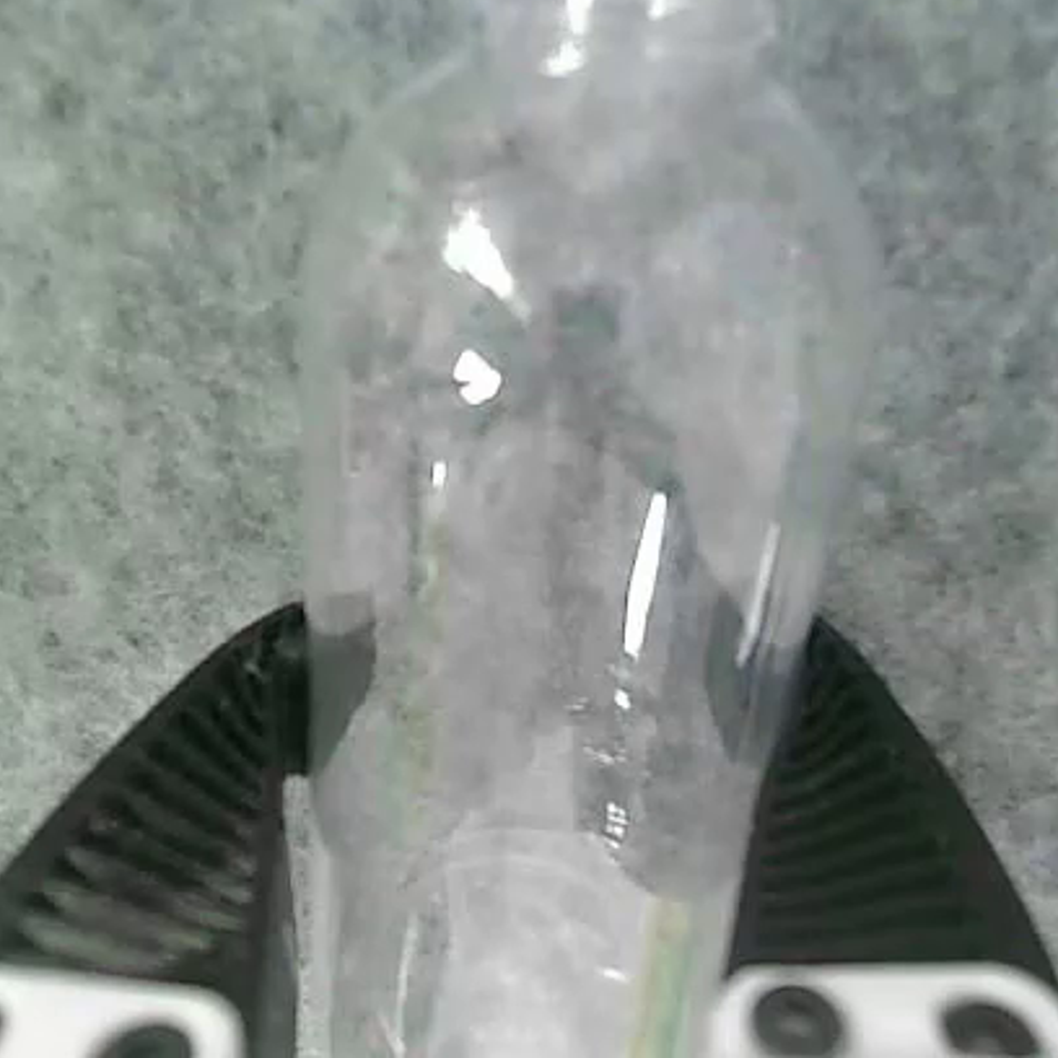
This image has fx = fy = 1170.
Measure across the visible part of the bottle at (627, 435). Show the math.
Actual span ≈ 5.3 cm
Opposite edges: (307, 435), (849, 435)
Span in the image = 849 - 307 = 542 px
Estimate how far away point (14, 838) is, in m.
0.161
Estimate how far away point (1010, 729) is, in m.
0.123
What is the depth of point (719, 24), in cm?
9.2
